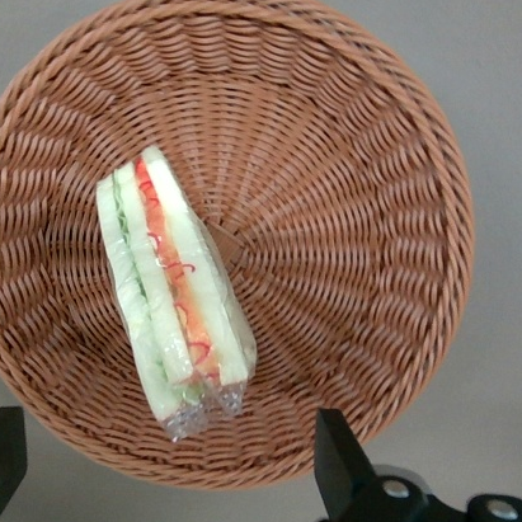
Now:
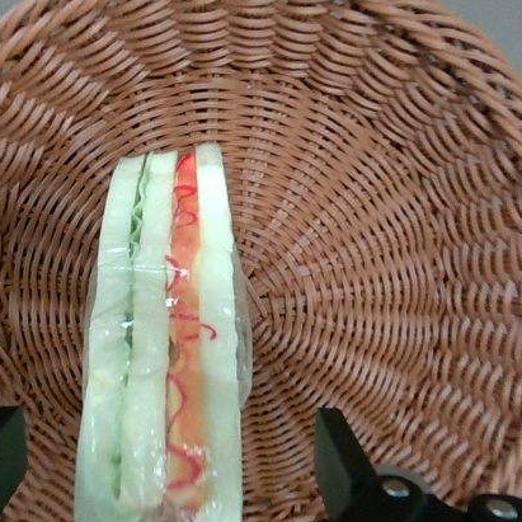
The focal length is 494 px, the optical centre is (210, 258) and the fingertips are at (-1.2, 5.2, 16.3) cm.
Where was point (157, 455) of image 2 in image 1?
[177, 346]
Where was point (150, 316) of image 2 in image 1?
[150, 273]
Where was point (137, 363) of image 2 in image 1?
[151, 303]
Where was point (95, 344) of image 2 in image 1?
[124, 303]
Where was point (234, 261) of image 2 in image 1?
[192, 218]
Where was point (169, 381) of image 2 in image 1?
[177, 308]
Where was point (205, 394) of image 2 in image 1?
[196, 304]
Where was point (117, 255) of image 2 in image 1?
[117, 246]
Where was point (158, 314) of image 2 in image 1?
[154, 270]
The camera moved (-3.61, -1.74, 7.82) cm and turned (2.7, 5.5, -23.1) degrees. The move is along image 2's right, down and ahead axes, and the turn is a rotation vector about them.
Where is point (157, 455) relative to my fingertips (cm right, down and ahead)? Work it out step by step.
In image 1: (177, 346)
Lens distortion: small
Corrected for the turn = (177, 346) rotated by (-2.7, -5.5, 23.1) degrees = (92, 341)
Shift in y = 341 − 455 = -114 px
Pixels from centre = 341 − 258 = 83 px
Depth = (focal length × move down − pixels from centre × move ahead) ÷ shift = (494 × (-1.74) − 83 × 7.82) ÷ (-114) = (-859.56 − 649.06) ÷ (-114) = -1508.62 ÷ (-114) = 13.2 cm
Right of the camera = (x − centre x) × depth ÷ focal length = (157 − 210) × 13.2 ÷ 494 = -1.4 cm
Down from the camera = (y − centre y) × depth ÷ focal length = (455 − 258) × 13.2 ÷ 494 = 5.3 cm
Offset = (right, down, depth) − fingertips = (-1.4, 5.3, 13.2) − (-1.2, 5.2, 16.3) = (-0.2, 0.1, -3.1) cm
Is that point where the fingertips would close? maybe
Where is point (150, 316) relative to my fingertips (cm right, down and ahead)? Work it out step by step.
In image 1: (150, 273)
Lens distortion: small
Corrected for the turn = (150, 273) rotated by (-2.7, -5.5, 23.1) degrees = (97, 261)
Shift in y = 261 − 316 = -55 px
Pixels from centre = 261 − 258 = 3 px
Depth = (focal length × move down − pixels from centre × move ahead) ÷ shift = (494 × (-1.74) − 3 × 7.82) ÷ (-55) = (-859.56 − 23.46) ÷ (-55) = -883.02 ÷ (-55) = 16.1 cm
Right of the camera = (x − centre x) × depth ÷ focal length = (150 − 210) × 16.1 ÷ 494 = -2.0 cm
Down from the camera = (y − centre y) × depth ÷ focal length = (316 − 258) × 16.1 ÷ 494 = 1.9 cm
Offset = (right, down, depth) − fingertips = (-2.0, 1.9, 16.1) − (-1.2, 5.2, 16.3) = (-0.8, -3.3, -0.2) cm
Is that point where the fingertips would close? no
